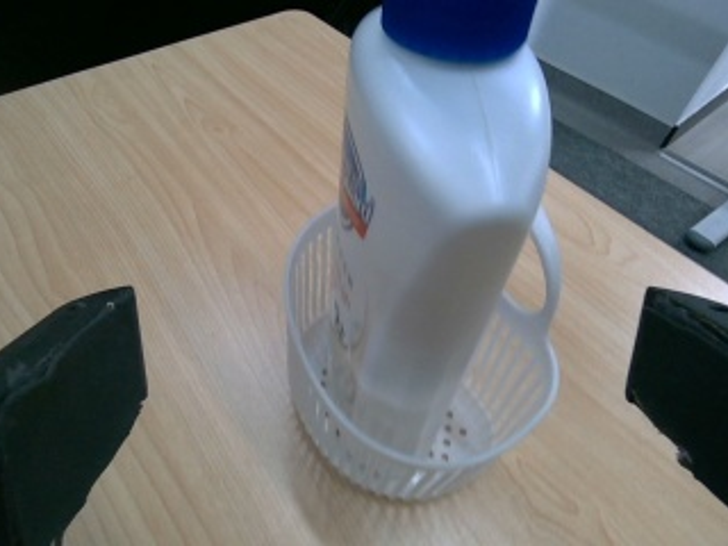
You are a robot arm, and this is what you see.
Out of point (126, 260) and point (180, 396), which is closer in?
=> point (180, 396)
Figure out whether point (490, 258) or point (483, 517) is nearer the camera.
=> point (490, 258)
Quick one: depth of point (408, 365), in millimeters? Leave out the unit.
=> 172
